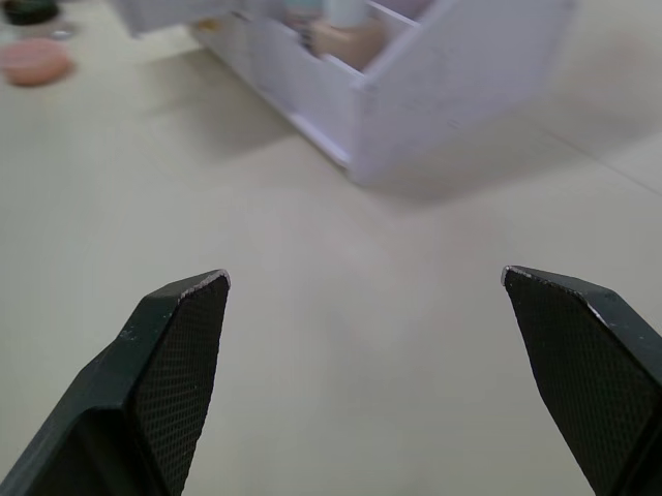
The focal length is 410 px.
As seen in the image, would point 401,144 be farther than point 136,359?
Yes

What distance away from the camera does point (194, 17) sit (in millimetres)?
264

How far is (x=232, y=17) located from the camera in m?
0.29

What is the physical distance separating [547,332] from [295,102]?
0.792 ft

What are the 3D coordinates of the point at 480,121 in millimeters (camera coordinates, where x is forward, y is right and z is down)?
(311, 114, -93)

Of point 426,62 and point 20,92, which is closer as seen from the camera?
point 426,62

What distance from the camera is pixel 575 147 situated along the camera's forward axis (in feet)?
0.98

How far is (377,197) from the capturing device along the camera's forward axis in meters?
0.26

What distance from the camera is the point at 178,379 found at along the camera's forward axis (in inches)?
2.71

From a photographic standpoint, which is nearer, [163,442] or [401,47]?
[163,442]

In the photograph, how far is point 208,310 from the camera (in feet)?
0.28

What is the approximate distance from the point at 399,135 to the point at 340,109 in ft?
0.16

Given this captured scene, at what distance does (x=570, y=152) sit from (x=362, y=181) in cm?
15.7

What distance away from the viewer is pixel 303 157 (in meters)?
0.29

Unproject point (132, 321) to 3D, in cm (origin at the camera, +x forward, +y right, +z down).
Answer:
(6.8, -3.4, 1.3)

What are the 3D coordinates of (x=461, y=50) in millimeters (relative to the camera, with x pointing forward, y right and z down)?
(240, 77, -114)

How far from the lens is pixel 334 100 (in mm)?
238

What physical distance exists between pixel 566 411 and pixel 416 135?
22.3 centimetres

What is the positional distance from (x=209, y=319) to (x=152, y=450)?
31 mm

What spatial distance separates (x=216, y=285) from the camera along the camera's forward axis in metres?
0.09

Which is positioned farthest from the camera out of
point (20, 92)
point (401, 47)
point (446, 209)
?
point (20, 92)

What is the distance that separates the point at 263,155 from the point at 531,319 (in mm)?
234

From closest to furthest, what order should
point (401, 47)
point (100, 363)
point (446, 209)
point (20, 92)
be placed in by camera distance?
point (100, 363)
point (401, 47)
point (446, 209)
point (20, 92)
